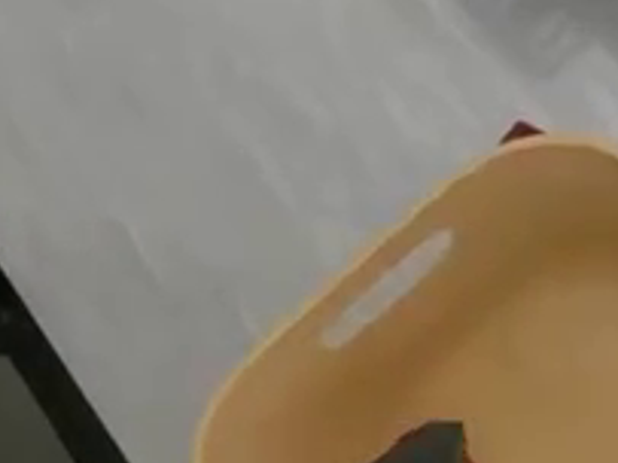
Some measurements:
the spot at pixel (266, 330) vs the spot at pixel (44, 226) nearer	The spot at pixel (266, 330).
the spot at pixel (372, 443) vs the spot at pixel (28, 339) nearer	The spot at pixel (372, 443).
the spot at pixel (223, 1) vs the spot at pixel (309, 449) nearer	The spot at pixel (309, 449).
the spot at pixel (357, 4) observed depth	36.5 cm.
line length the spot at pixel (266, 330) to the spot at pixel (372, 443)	5.9 cm.
